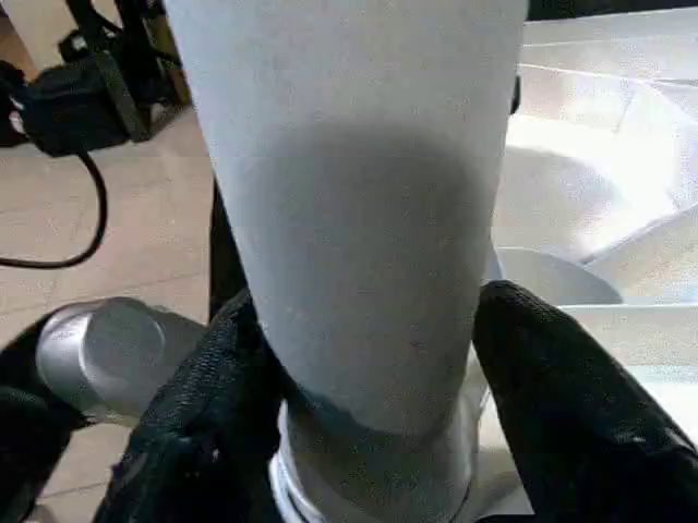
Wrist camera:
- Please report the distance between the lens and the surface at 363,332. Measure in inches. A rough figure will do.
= 3
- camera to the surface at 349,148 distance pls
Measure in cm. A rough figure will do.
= 6
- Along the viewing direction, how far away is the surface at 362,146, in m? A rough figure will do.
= 0.06
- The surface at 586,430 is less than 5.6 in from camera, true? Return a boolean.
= True
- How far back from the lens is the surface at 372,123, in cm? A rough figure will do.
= 6
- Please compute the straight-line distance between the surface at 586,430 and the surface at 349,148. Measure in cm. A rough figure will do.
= 6
